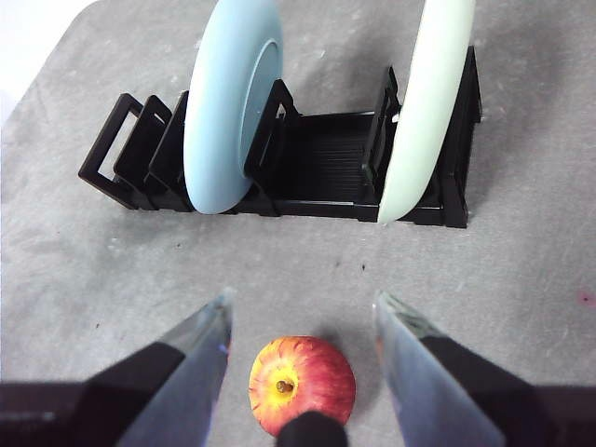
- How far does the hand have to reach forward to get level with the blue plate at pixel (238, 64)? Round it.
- Approximately 0.19 m.
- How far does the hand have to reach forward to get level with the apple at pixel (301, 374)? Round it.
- Approximately 0.10 m.
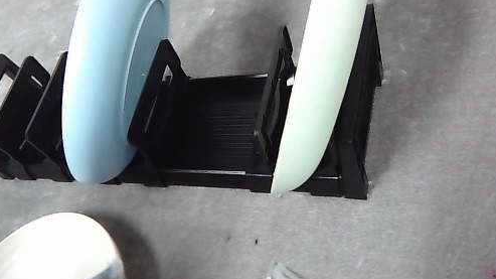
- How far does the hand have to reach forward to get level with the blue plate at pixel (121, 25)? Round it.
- Approximately 0.19 m.
